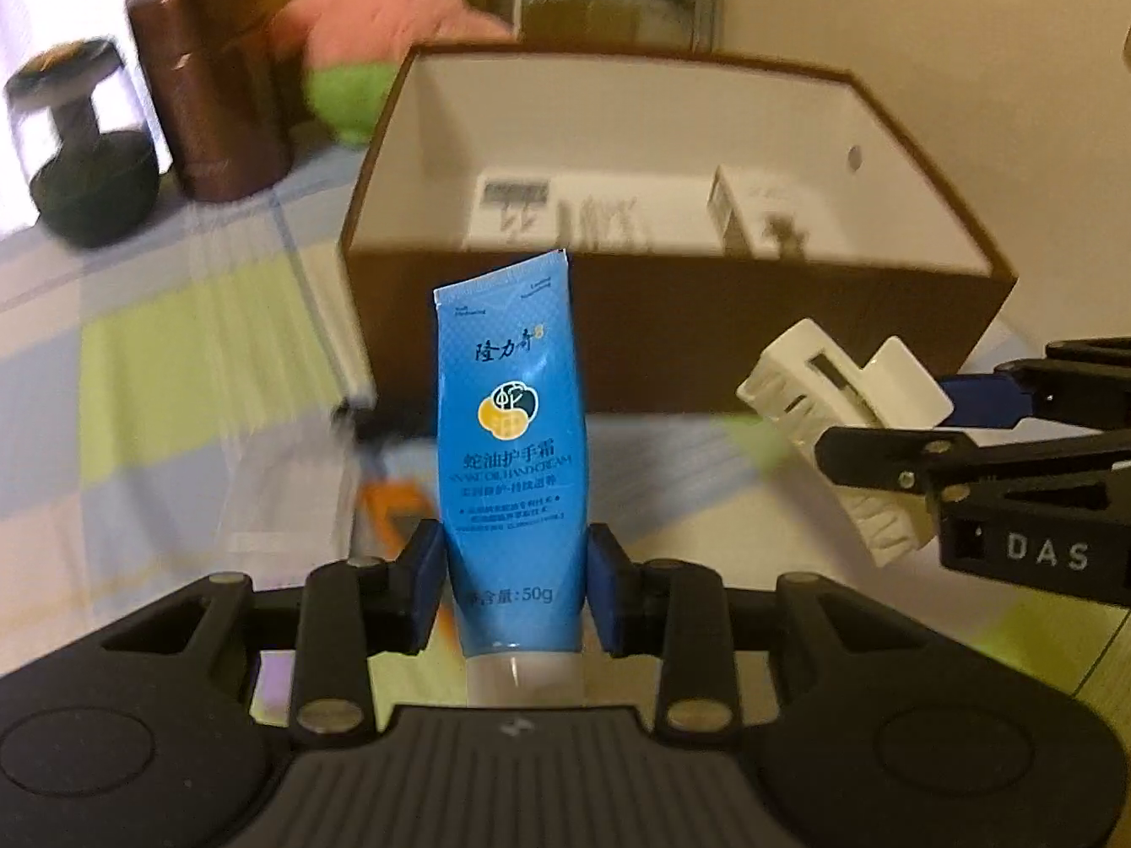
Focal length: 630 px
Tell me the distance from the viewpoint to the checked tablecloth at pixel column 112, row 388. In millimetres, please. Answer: Roughly 346 millimetres.
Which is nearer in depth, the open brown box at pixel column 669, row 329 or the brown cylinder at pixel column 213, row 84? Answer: The open brown box.
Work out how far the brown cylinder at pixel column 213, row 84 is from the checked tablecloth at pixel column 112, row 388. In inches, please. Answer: Roughly 9.4 inches.
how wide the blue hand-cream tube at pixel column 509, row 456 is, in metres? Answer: Roughly 0.039 metres.
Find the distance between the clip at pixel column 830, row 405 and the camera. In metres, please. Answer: Roughly 0.181 metres.
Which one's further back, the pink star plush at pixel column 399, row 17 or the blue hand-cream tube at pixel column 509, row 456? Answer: The pink star plush.
